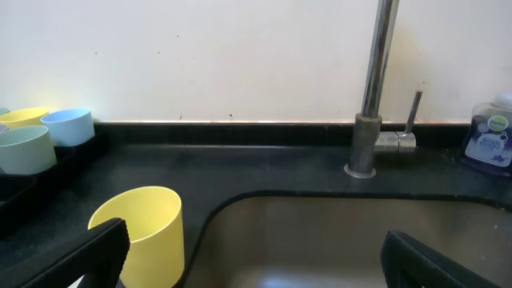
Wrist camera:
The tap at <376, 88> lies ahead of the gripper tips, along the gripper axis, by 0.292 m.
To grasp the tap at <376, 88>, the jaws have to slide right.
